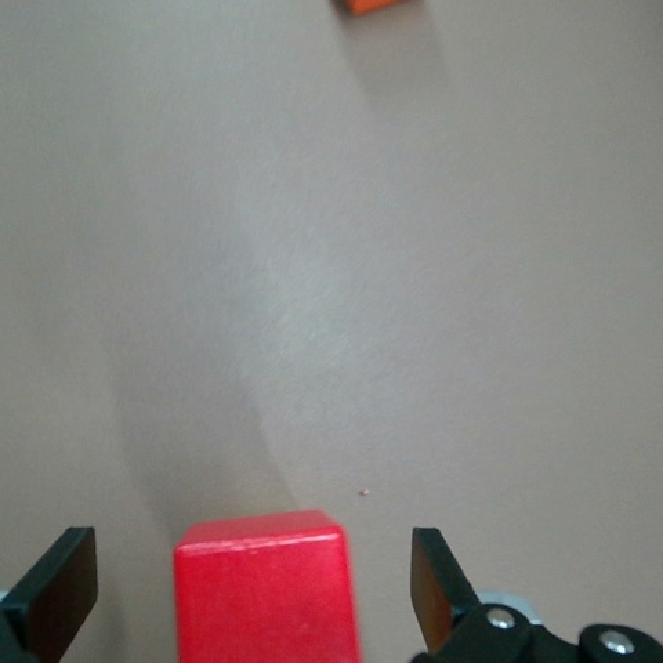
offset to the red block at pixel (265, 587), gripper frame	right 0.1 in, down 0.3 in and back 0.5 in
